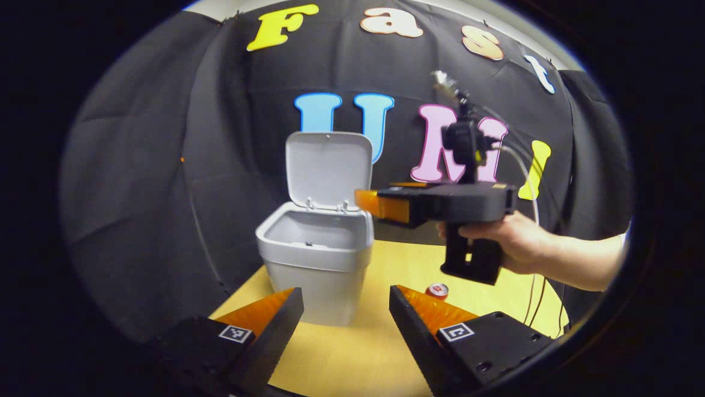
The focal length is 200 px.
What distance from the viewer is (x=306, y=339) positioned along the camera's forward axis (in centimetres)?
34.2

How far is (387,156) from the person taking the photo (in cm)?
63.3

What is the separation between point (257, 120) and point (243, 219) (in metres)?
0.494

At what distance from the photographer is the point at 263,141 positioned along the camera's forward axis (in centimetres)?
64.4

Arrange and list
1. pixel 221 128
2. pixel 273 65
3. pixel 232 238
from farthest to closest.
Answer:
pixel 232 238, pixel 221 128, pixel 273 65

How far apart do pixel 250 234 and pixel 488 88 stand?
4.052 ft

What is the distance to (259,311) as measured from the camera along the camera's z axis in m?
0.095

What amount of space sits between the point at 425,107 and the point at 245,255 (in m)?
1.045

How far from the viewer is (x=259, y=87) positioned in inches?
21.28

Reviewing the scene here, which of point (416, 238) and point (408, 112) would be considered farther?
point (416, 238)

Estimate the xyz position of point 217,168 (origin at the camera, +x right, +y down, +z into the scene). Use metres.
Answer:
(-0.535, -0.138, 0.620)

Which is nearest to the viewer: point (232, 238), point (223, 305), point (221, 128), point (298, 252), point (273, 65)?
point (298, 252)

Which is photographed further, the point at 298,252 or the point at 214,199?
the point at 214,199

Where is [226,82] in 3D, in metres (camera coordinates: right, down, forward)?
(-0.489, -0.524, 0.501)

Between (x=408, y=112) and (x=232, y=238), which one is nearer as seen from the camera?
(x=408, y=112)

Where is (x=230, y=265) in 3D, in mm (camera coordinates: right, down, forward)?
(-590, 370, 745)

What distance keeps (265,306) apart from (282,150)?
65.4 cm

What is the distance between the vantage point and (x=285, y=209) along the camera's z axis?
443 millimetres

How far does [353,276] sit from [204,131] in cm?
75.1

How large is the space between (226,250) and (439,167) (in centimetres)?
97.5

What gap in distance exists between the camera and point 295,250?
0.299m

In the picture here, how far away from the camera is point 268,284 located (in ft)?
1.715

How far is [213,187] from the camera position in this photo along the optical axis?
0.629 metres
